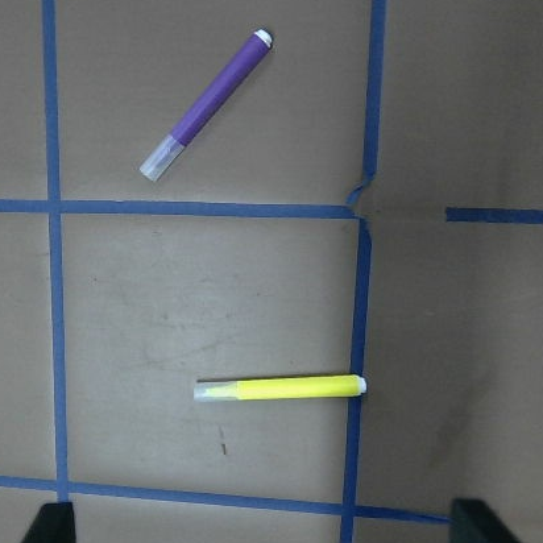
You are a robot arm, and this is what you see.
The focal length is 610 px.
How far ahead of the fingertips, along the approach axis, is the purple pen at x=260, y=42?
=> 29.0 cm.
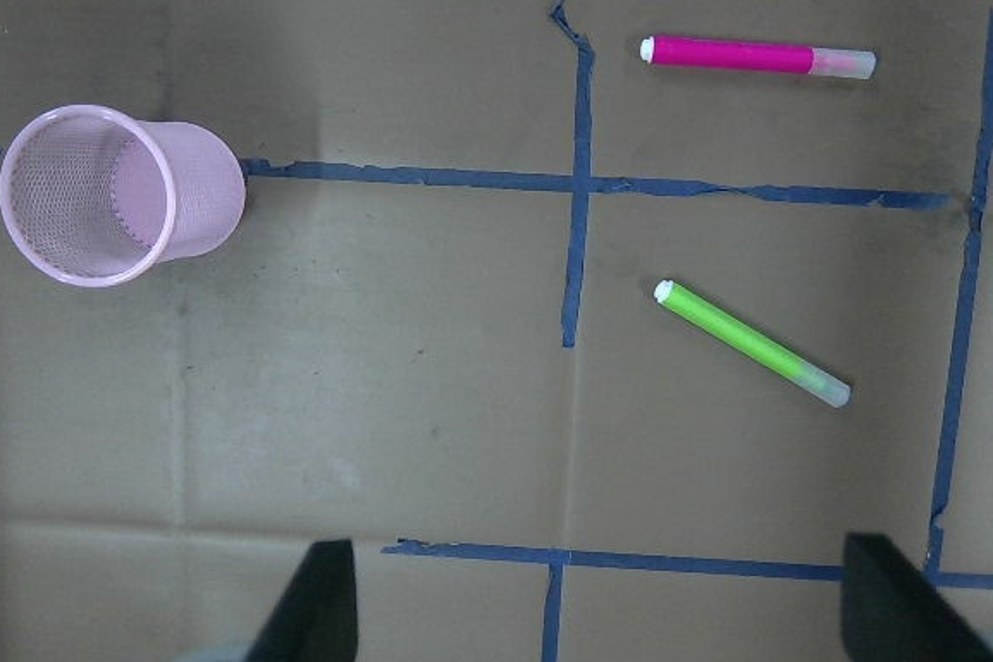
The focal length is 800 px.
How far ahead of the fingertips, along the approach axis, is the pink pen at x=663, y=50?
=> 31.5 cm.
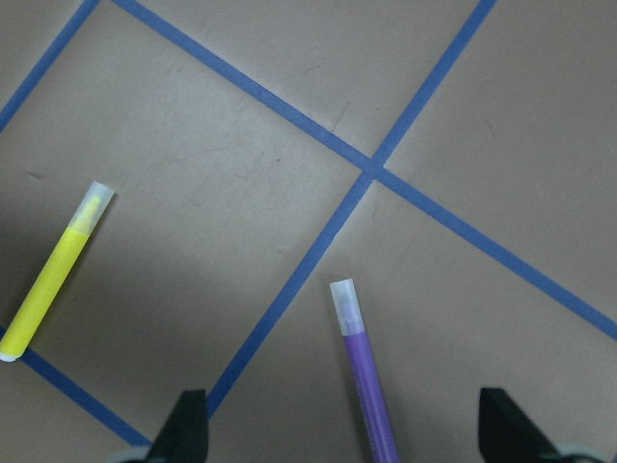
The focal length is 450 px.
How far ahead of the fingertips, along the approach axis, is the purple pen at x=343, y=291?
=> 13.5 cm.
